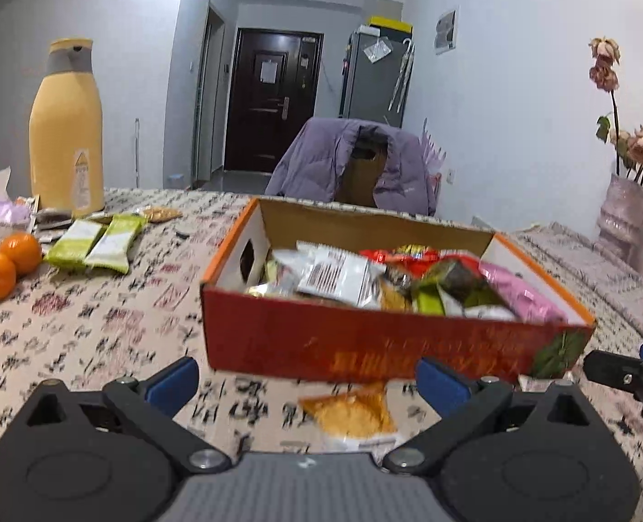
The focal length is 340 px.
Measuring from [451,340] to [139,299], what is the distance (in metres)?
0.273

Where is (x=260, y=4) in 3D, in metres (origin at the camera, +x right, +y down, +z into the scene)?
(-0.770, -3.477, 3.595)

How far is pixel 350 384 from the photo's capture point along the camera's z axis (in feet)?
0.777

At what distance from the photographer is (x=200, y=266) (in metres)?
0.372

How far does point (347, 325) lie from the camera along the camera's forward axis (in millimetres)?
209

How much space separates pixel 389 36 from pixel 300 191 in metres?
2.423

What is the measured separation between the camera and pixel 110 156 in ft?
7.723

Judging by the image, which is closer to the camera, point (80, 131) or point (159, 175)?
point (80, 131)

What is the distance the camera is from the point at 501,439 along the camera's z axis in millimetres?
59

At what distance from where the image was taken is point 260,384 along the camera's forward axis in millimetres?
224

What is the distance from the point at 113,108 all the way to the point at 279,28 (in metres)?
2.716

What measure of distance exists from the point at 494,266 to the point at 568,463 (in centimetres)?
26.4

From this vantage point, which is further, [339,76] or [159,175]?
[339,76]

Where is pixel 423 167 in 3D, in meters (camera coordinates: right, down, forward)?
(0.389, -0.357, 1.233)

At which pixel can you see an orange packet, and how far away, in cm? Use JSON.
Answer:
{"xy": [350, 412], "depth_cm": 19.3}

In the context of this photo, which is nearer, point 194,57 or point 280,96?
point 194,57

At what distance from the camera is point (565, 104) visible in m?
0.915

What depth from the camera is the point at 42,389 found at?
0.221 ft
